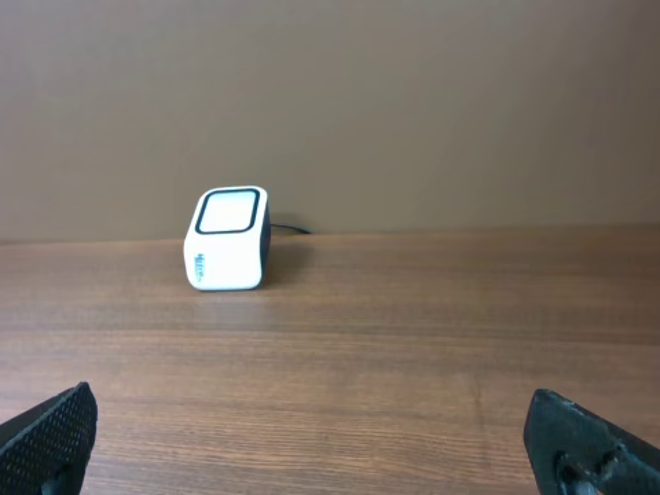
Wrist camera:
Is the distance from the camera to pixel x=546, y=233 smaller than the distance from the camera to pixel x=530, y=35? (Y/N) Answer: N
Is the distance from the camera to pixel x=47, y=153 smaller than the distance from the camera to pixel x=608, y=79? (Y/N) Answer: N
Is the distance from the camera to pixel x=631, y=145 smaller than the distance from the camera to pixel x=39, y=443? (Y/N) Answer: N
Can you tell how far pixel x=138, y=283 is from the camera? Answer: 54.9 cm
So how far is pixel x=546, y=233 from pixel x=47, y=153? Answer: 70.5 cm
